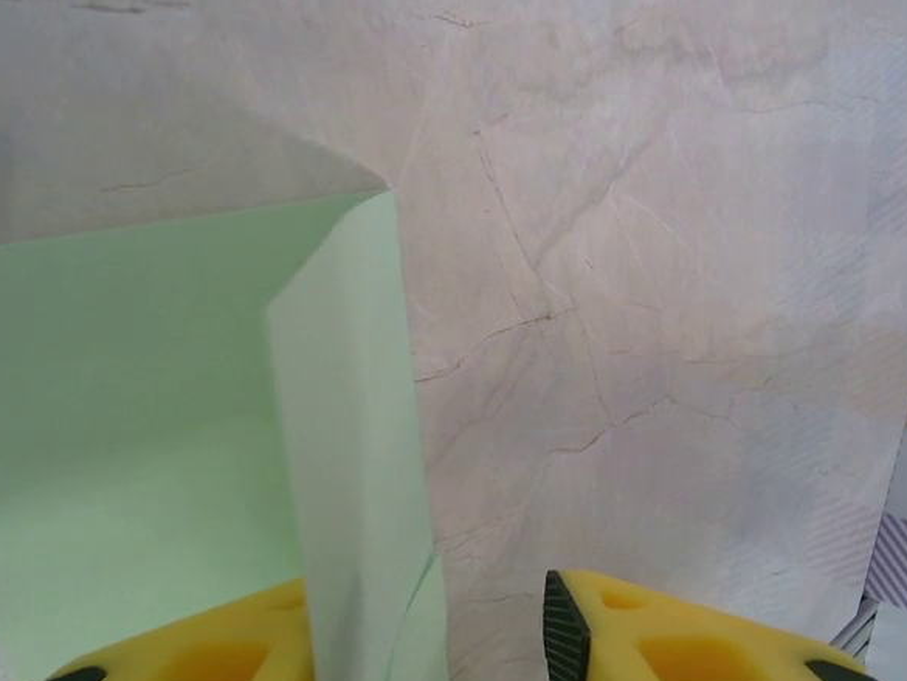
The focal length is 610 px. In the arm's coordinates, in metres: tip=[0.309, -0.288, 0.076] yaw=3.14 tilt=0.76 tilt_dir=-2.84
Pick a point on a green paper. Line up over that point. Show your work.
Green paper: at (137, 495)
Going straight down, the gripper lands at: (276, 484)
Gap right in the picture: about -0.028 m
Gap up in the picture: about 0.006 m
Picture right, in the arm's axes = (cos(yaw), sin(yaw)) = (cos(3.14), sin(3.14)) = (-1.000, 0.002)
Picture up, in the arm's axes = (-sin(yaw), cos(yaw)) = (-0.002, -1.000)
Move = gap right * picture right + gap up * picture up = -0.028 * (-1.000, 0.002) + 0.006 * (-0.002, -1.000) = (0.028, -0.006) m
Goal = tip + move = (0.309, -0.288) + (0.028, -0.006) = (0.337, -0.294) m
Distance to move = sqrt(0.028^2 + (-0.006)^2) = 0.029 m
Lined up already (within 0.02 m)? 0.029 >= 0.02, so no
